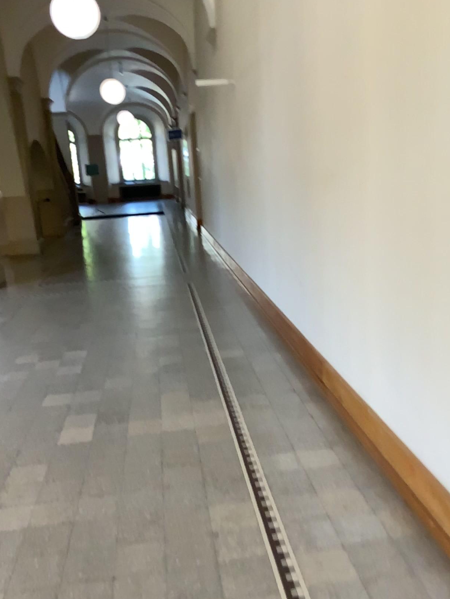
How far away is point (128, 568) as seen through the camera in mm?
2251

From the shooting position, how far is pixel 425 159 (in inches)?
86.1

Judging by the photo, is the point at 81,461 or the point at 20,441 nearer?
the point at 81,461

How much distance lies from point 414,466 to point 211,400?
5.02 ft

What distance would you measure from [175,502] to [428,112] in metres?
1.95

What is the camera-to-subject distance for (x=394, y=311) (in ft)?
8.57

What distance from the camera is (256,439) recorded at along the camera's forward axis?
3219mm

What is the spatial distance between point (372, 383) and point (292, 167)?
5.93 ft

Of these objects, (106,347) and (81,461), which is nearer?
(81,461)

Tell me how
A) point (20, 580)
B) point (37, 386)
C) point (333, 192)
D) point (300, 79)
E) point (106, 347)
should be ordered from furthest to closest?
1. point (106, 347)
2. point (37, 386)
3. point (300, 79)
4. point (333, 192)
5. point (20, 580)

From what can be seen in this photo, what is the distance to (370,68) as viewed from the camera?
2606 mm

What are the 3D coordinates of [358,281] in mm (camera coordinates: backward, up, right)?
(-3050, 95, 694)

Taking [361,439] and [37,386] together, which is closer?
[361,439]

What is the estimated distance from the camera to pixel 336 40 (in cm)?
301

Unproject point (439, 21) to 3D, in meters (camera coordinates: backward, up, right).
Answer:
(-1.99, 0.94, 0.73)

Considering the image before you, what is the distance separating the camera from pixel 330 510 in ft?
8.28

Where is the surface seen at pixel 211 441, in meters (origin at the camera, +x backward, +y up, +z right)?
(-3.22, -0.78, -0.07)

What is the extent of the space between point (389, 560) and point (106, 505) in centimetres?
125

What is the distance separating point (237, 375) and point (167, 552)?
6.22ft

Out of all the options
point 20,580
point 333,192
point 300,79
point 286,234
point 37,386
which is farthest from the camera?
point 286,234

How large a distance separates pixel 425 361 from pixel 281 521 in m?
0.90

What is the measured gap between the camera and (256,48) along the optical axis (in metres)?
4.83

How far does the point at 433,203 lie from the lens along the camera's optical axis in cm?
216
